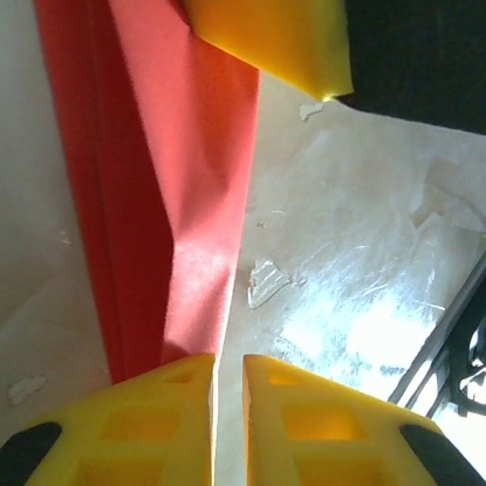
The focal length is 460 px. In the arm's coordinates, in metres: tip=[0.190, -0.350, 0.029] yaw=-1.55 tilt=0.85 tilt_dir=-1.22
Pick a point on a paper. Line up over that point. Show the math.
Paper: at (164, 158)
Where the gripper would land: (194, 358)
Gap right in the picture ≈ -0.007 m
Gap up in the picture ≈ 0.044 m
Picture right, in the arm's axes = (cos(yaw), sin(yaw)) = (cos(-1.55), sin(-1.55)) = (0.021, -1.000)
Picture up, in the arm's axes = (-sin(yaw), cos(yaw)) = (1.000, 0.021)
Move = gap right × picture right + gap up × picture up = -0.007 × (0.021, -1.000) + 0.044 × (1.000, 0.021) = (0.044, 0.008) m
Target = tip + move = (0.190, -0.350) + (0.044, 0.008) = (0.234, -0.342) m
Distance to move = √(0.044² + 0.008²) = 0.045 m
Already lined up (within 0.02 m)? 0.045 ≥ 0.02, so no
